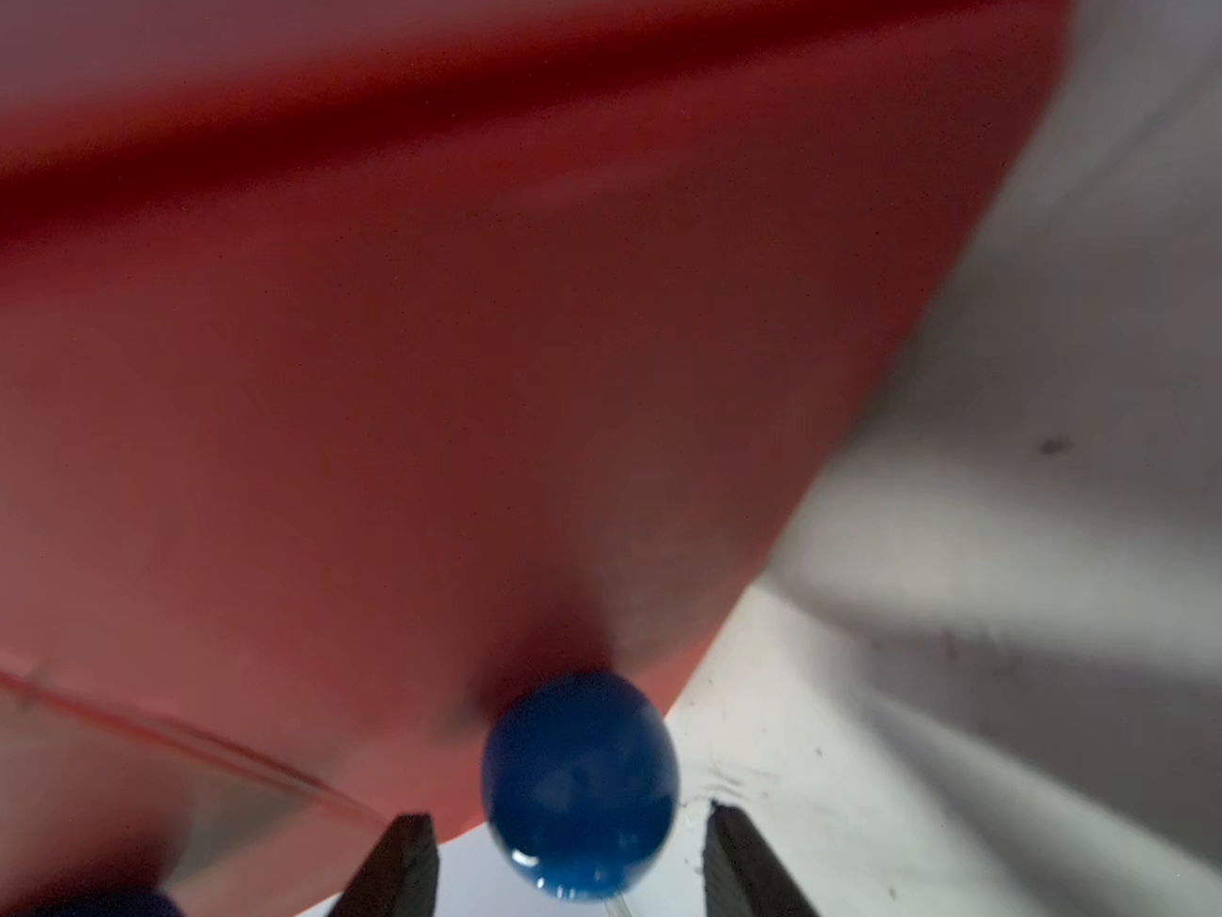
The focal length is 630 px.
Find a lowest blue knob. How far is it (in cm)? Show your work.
Location: (578, 783)
Endpoints: (481, 778), (679, 778)
Size in the image = 679 - 481 = 198 px
Real size ≈ 2.9 cm
Distance = focal length * real size / size in the image = 630 * 2.9 / 198 = 9.2 cm
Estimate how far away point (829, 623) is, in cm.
9.2
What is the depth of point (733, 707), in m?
0.14
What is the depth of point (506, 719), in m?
0.09
